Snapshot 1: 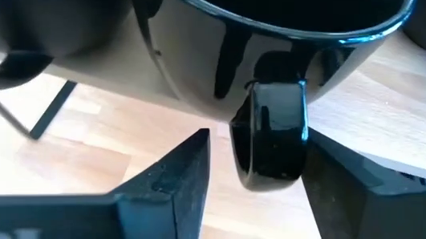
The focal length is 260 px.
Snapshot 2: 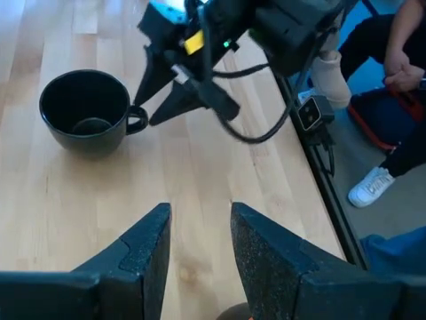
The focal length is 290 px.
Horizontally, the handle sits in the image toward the left.
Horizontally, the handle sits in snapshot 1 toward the left.
